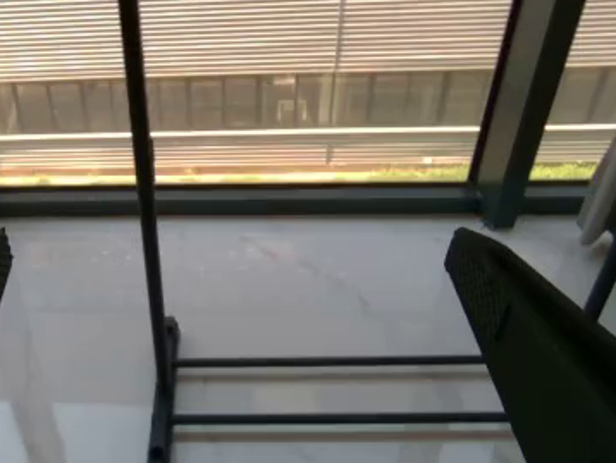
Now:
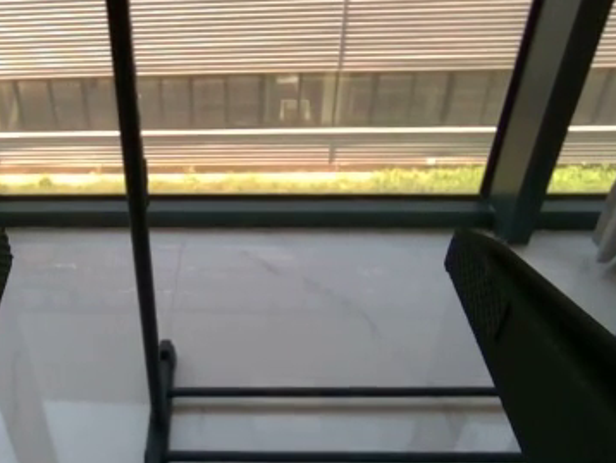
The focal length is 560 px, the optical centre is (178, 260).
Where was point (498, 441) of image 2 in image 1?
[489, 404]
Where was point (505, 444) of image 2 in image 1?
[495, 407]
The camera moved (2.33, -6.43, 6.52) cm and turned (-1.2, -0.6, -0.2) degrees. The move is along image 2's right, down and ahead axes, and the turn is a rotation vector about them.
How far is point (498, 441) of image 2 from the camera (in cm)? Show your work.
Same point in image 1: (489, 404)
Lens distortion: small
Corrected for the turn = (489, 404) rotated by (1.2, 0.6, 0.2) degrees = (495, 393)
Disparity in y = 393 - 441 = -48 px
Pixels from centre = 393 - 260 = 133 px
Depth = (focal length × move down - pixels from centre × move ahead) / disparity = (560 × (-6.43) - 133 × 6.52) / (-48) = (-3600.8 - 867.16) / (-48) = -4467.96 / (-48) = 93.1 cm
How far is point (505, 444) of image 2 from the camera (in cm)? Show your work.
Same point in image 1: (495, 407)
Lens distortion: small
Corrected for the turn = (495, 407) rotated by (1.2, 0.6, 0.2) degrees = (501, 396)
Disparity in y = 396 - 444 = -48 px
Pixels from centre = 396 - 260 = 136 px
Depth = (focal length × move down - pixels from centre × move ahead) / disparity = (560 × (-6.43) - 136 × 6.52) / (-48) = (-3600.8 - 886.72) / (-48) = -4487.52 / (-48) = 93.5 cm
